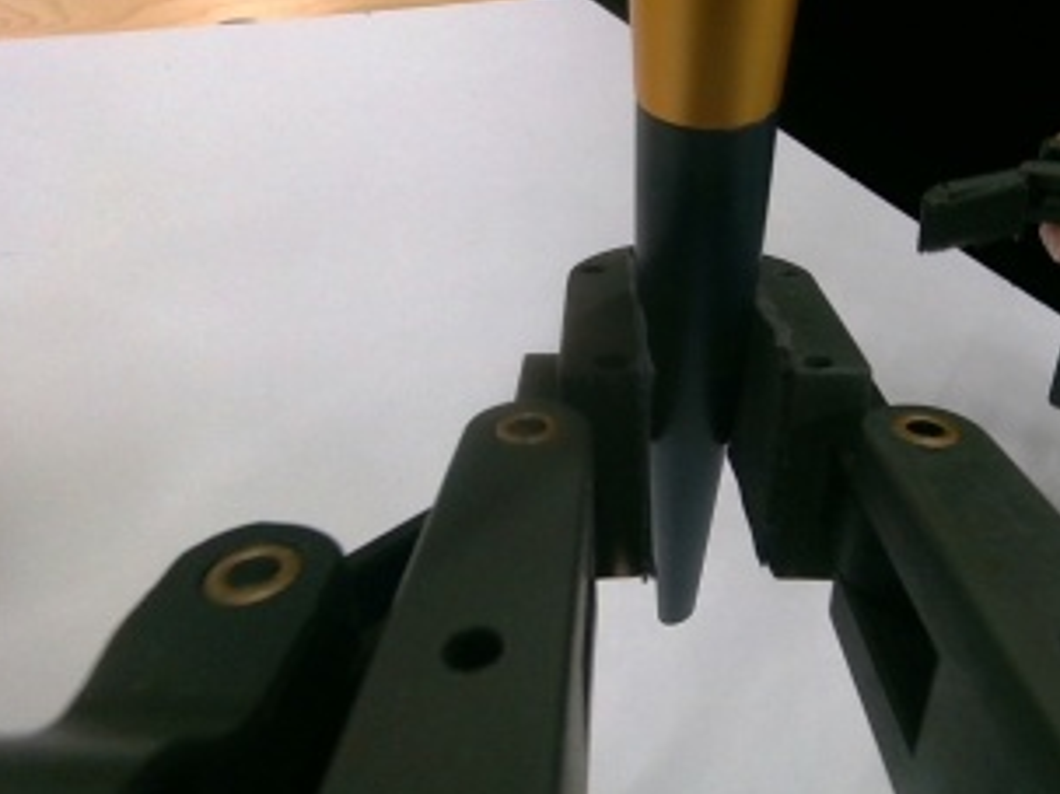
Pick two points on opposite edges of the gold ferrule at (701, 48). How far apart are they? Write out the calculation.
Physical size ≈ 1.5 cm
Opposite edges: (634, 48), (788, 48)
Apparent size = 788 − 634 = 154 px
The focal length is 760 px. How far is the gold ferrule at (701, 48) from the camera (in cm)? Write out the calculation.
Distance from the camera = focal length × physical size / apparent size = 760 × 1.5 / 154 = 7.4 cm
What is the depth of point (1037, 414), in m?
0.380
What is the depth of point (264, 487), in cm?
21.2
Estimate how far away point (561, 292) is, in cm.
31.9
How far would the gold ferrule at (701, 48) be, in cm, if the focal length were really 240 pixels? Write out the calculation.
Distance from the camera = focal length × physical size / apparent size = 240 × 1.5 / 154 = 2.3 cm
